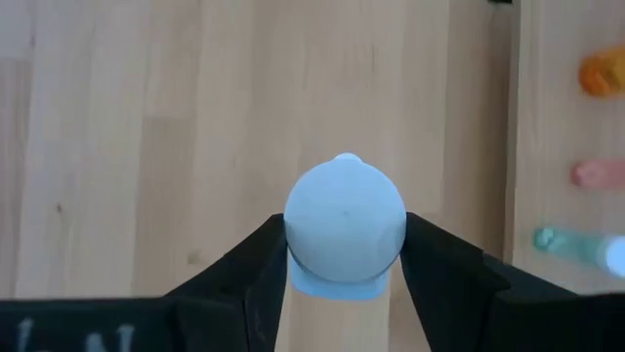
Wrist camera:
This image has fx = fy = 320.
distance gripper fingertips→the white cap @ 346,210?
10 mm.

